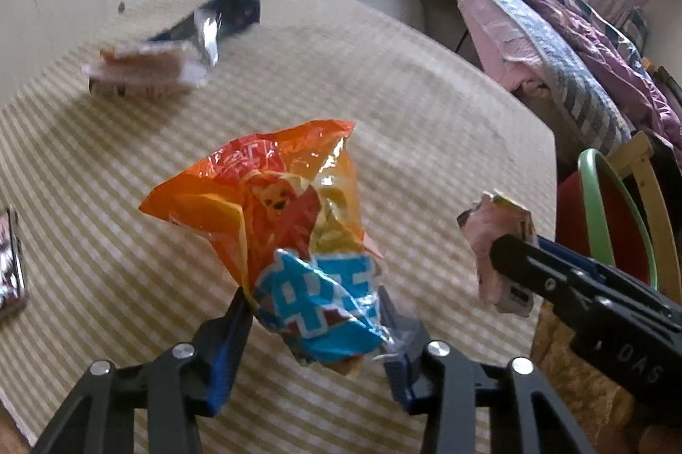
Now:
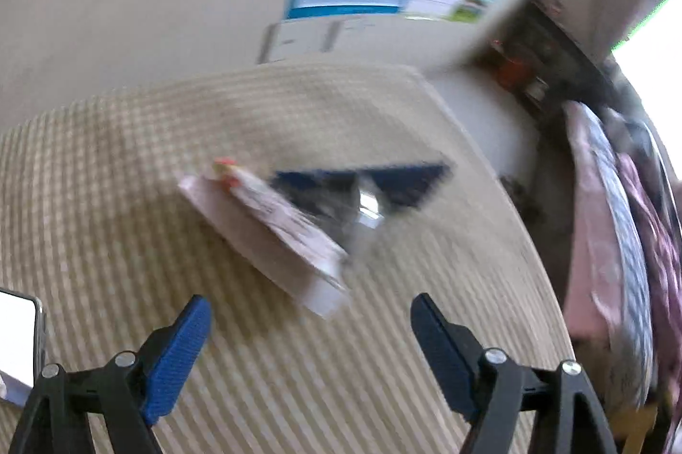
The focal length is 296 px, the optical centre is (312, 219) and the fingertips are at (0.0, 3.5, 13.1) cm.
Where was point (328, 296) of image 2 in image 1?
[194, 71]
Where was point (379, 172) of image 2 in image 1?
[208, 4]
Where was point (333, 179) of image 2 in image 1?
[176, 24]
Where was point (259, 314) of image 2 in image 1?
[160, 116]
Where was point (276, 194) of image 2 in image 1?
[142, 44]
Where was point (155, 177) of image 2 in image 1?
[68, 96]
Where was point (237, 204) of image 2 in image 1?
[118, 61]
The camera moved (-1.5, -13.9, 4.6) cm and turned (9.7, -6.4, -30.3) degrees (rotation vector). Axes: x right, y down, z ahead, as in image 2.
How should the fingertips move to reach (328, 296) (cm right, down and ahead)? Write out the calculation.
In image 1: (194, 71)
Lens distortion: too large to triangulate
Depth by eye ≈ 14.8 cm
Right of the camera = (x - centre x) × depth / focal length = (328 - 312) × 14.8 / 296 = 0.8 cm
Down from the camera = (y - centre y) × depth / focal length = (296 - 219) × 14.8 / 296 = 3.9 cm
From the fingertips = (right, down, depth) - fingertips = (0.8, 3.9, 14.8) - (0.0, 3.5, 13.1) = (0.8, 0.4, 1.7) cm
Would closing now pinch that exact spot? no
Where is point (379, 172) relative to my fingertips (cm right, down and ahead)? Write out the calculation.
In image 1: (208, 4)
Lens distortion: too large to triangulate
Depth by eye ≈ 18.1 cm
Right of the camera ≈ 4.2 cm
Down from the camera ≈ -3.0 cm
From the fingertips = (right, down, depth) - fingertips = (4.2, -3.0, 18.1) - (0.0, 3.5, 13.1) = (4.2, -6.5, 5.0) cm
Would closing now pinch that exact spot? no
